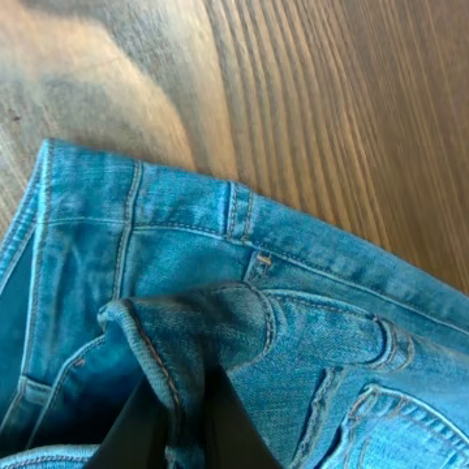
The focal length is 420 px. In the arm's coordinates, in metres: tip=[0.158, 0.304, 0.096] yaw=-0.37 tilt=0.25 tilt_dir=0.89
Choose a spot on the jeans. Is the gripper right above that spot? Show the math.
Jeans: pixel (167, 278)
Going straight down, the gripper lands at: (171, 264)
Error right in the image ≈ -0.002 m
Error up in the image ≈ -0.006 m
Image right, in the arm's axes = (cos(yaw), sin(yaw)) = (cos(-0.37), sin(-0.37)) = (0.932, -0.362)
Image up, in the arm's axes = (-sin(yaw), cos(yaw)) = (0.362, 0.932)
Move = error right · image right + error up · image up = -0.002 · (0.932, -0.362) + (-0.006) · (0.362, 0.932) = (-0.004, -0.005) m
New position = tip + move = (0.158, 0.304) + (-0.004, -0.005) = (0.154, 0.299) m
Length of the move = √((-0.004)² + (-0.005)²) = 0.006 m
Lined up (within 0.02 m)? 0.006 < 0.02, so yes
